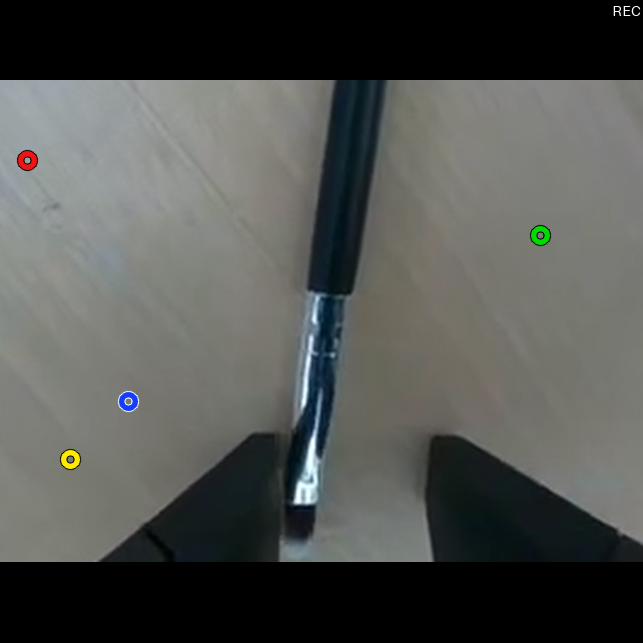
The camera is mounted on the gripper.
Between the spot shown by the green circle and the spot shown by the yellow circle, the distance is 6 cm.
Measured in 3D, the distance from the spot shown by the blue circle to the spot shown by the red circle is 3 cm.
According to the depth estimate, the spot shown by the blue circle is 10 cm from the camera.
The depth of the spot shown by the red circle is 9 cm.
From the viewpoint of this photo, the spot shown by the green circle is 9 cm away.
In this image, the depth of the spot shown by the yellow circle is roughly 10 cm.
